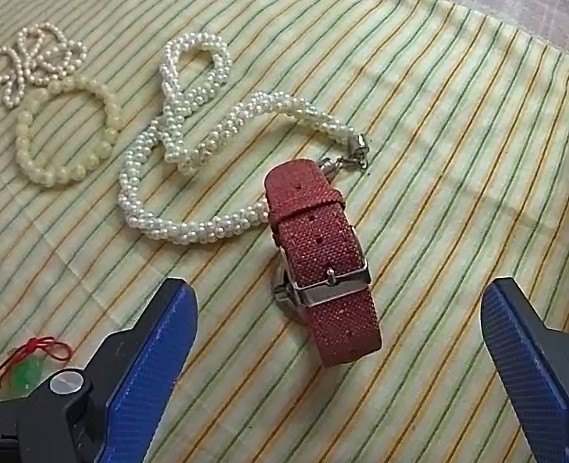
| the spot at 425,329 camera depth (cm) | 16 |
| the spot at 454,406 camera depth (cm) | 15 |
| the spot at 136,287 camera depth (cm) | 17 |
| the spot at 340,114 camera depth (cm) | 20 |
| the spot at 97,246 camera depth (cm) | 18 |
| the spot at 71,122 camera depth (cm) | 21 |
